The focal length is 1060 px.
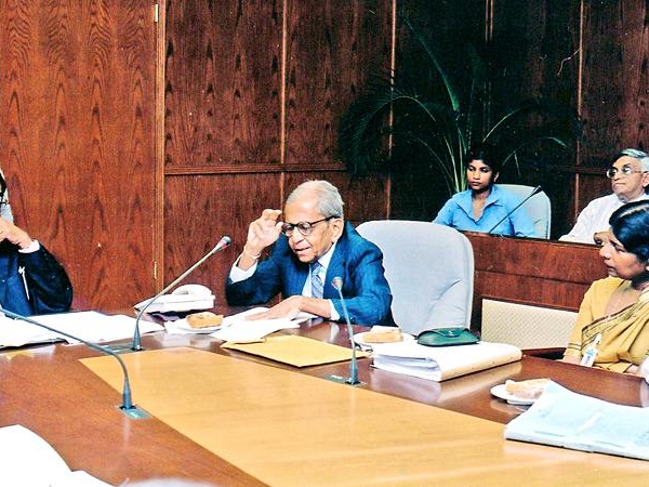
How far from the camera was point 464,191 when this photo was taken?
19.7 feet

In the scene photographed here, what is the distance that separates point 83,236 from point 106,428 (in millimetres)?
3163

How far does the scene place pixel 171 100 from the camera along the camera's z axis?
536 cm

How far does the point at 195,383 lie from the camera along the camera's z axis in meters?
2.38

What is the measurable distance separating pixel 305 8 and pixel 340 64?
1.32ft

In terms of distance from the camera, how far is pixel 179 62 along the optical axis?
5.37 metres

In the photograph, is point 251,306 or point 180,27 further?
point 180,27

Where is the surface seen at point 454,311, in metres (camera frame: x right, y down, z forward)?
(0.44, 0.23, 3.60)

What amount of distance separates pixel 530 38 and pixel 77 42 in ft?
9.23

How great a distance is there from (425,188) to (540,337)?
7.05ft

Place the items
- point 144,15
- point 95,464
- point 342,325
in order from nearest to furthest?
point 95,464 → point 342,325 → point 144,15

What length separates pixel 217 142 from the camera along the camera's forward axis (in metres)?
5.61

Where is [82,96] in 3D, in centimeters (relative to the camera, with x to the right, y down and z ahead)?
(-113, -69, 498)

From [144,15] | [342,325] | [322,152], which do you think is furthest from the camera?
[322,152]

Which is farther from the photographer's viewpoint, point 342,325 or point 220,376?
point 342,325

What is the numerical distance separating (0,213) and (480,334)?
2126mm

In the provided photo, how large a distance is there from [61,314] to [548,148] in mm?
3808

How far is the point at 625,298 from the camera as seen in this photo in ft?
10.9

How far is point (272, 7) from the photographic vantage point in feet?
19.0

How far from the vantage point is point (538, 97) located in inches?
249

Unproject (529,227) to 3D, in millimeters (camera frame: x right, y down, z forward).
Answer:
(1027, -79, 5316)

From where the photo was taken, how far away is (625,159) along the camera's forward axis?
19.2 ft

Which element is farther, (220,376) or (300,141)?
(300,141)
